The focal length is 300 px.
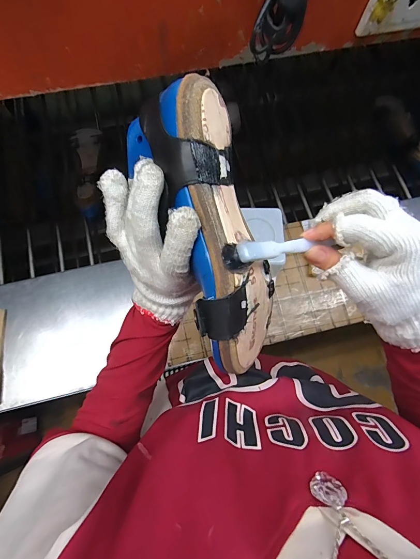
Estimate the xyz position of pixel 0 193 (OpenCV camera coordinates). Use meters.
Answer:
(-0.592, -0.243, 0.853)

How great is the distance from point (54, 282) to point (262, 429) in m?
0.526

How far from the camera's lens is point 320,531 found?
165 millimetres

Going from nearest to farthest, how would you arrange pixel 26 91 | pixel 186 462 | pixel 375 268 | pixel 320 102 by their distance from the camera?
pixel 186 462
pixel 375 268
pixel 26 91
pixel 320 102

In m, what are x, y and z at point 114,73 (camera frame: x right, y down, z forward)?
(-0.088, -0.190, 0.277)

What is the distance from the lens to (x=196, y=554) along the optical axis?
0.161m

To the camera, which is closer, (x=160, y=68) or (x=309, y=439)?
(x=309, y=439)

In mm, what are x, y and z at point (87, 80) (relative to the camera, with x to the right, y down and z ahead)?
(-113, -183, 278)

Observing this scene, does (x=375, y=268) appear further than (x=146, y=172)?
Yes

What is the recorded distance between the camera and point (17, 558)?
0.173 meters

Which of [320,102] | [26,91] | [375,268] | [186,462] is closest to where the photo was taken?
[186,462]

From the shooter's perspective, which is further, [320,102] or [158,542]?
[320,102]

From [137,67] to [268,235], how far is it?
32.7cm

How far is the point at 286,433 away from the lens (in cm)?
24.4

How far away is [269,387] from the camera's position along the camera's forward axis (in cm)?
30.3

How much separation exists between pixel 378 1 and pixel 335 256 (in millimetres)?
223

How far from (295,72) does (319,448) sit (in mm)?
1358

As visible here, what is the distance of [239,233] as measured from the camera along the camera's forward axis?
228 millimetres

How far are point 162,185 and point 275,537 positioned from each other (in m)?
0.226

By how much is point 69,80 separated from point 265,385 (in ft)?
1.122

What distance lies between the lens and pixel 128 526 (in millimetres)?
174

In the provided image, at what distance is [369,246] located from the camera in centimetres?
22.5

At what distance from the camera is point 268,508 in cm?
18.1
